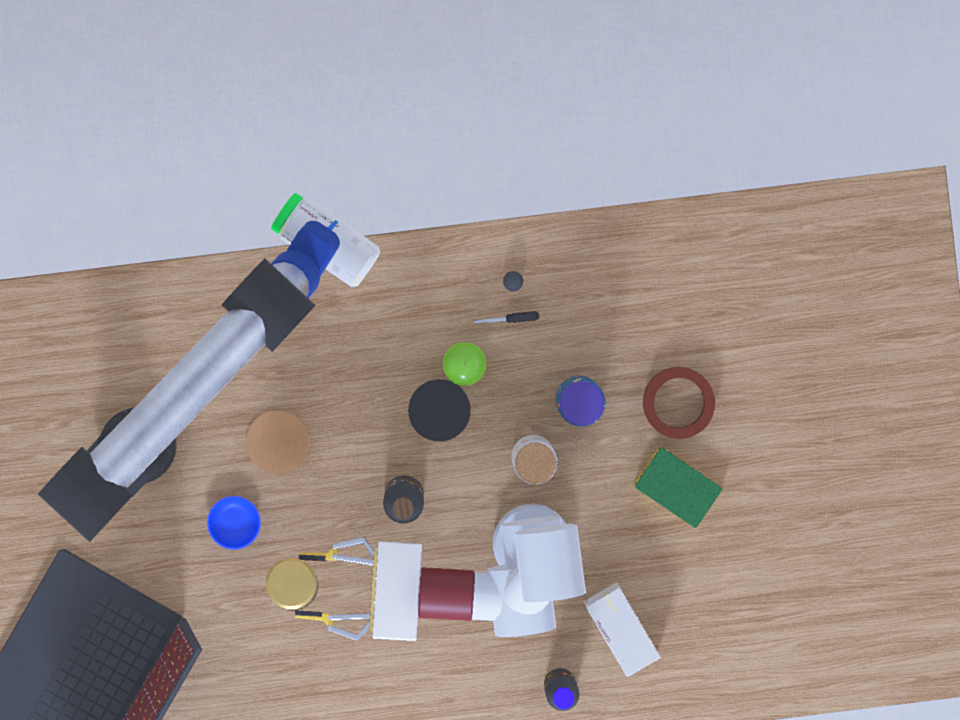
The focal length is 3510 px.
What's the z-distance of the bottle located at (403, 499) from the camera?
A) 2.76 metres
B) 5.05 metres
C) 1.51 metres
B) 5.05 metres
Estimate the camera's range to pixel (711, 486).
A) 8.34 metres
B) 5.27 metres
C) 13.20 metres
B) 5.27 metres
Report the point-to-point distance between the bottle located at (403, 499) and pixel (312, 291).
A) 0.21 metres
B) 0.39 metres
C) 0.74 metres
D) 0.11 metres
B) 0.39 metres
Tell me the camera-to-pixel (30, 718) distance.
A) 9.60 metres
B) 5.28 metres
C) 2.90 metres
B) 5.28 metres
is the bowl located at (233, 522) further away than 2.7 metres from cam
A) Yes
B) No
A) Yes
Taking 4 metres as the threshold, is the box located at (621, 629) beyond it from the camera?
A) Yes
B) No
A) Yes
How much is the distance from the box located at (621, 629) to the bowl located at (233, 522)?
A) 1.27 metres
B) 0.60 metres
B) 0.60 metres
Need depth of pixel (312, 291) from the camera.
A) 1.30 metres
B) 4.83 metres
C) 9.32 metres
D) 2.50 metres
B) 4.83 metres
